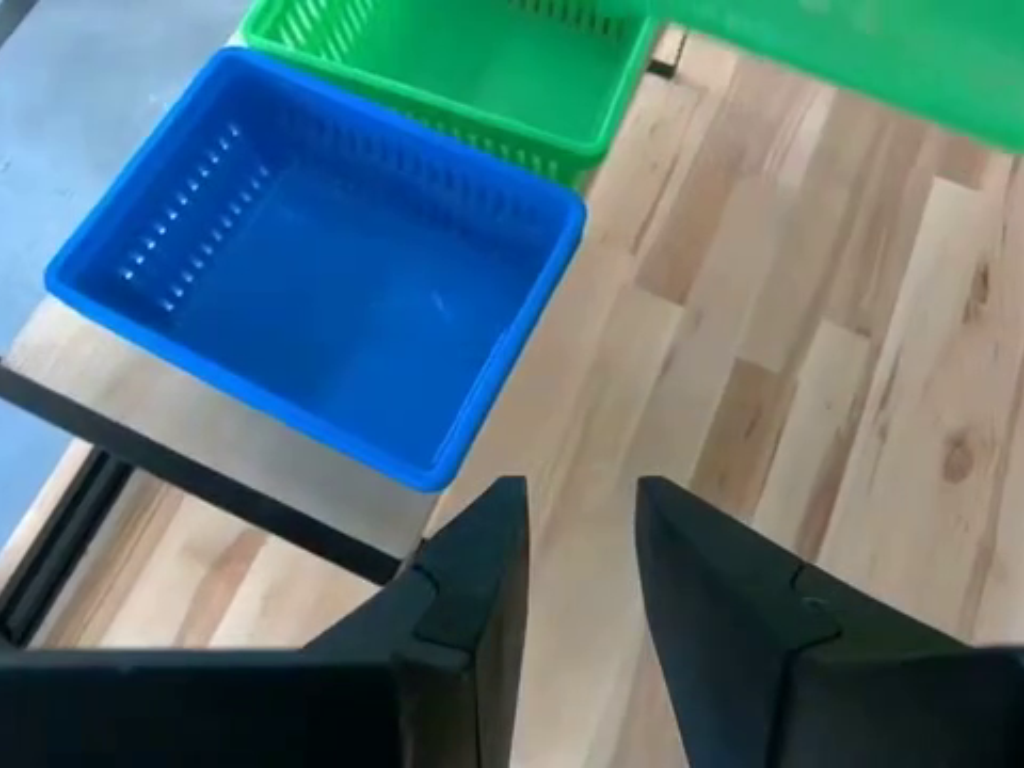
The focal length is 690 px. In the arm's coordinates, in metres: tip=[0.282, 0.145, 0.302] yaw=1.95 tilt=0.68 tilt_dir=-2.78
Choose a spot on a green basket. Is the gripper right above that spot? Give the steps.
Green basket: pixel (513, 73)
Where the gripper would land: (544, 595)
Error right in the image ~ -0.016 m
Error up in the image ~ 0.243 m
Image right, in the arm's axes = (cos(yaw), sin(yaw)) = (cos(1.95), sin(1.95)) = (-0.370, 0.929)
Image up, in the arm's axes = (-sin(yaw), cos(yaw)) = (-0.929, -0.370)
Move = error right * image right + error up * image up = -0.016 * (-0.370, 0.929) + 0.243 * (-0.929, -0.370) = (-0.220, -0.105) m
Target = tip + move = (0.282, 0.145) + (-0.220, -0.105) = (0.062, 0.040) m
Length of the move = sqrt((-0.220)**2 + (-0.105)**2) = 0.244 m
Lined up (within 0.02 m)? 0.244 >= 0.02, so no
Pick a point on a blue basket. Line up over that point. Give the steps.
Blue basket: pixel (323, 254)
Where the gripper would land: (544, 595)
Error right in the image ~ -0.098 m
Error up in the image ~ 0.135 m
Image right, in the arm's axes = (cos(yaw), sin(yaw)) = (cos(1.95), sin(1.95)) = (-0.370, 0.929)
Image up, in the arm's axes = (-sin(yaw), cos(yaw)) = (-0.929, -0.370)
Move = error right * image right + error up * image up = -0.098 * (-0.370, 0.929) + 0.135 * (-0.929, -0.370) = (-0.089, -0.141) m
Target = tip + move = (0.282, 0.145) + (-0.089, -0.141) = (0.193, 0.004) m
Length of the move = sqrt((-0.089)**2 + (-0.141)**2) = 0.167 m
Lined up to begin with (within 0.02 m)? 0.167 >= 0.02, so no
